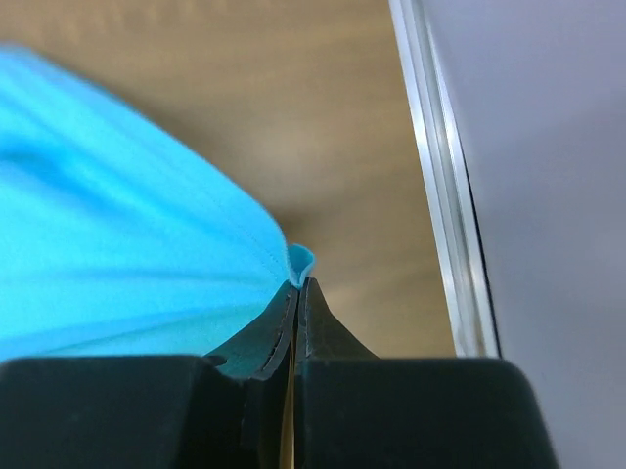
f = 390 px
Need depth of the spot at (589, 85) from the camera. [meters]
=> Approx. 0.162 m.
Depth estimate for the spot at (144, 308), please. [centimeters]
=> Approx. 24.1 cm.
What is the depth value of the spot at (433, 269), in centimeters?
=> Approx. 27.9 cm.
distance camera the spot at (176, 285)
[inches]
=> Approx. 9.5 in.
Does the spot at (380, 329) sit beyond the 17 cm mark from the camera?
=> Yes.
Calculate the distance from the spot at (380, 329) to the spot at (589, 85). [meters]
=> Approx. 0.188 m.
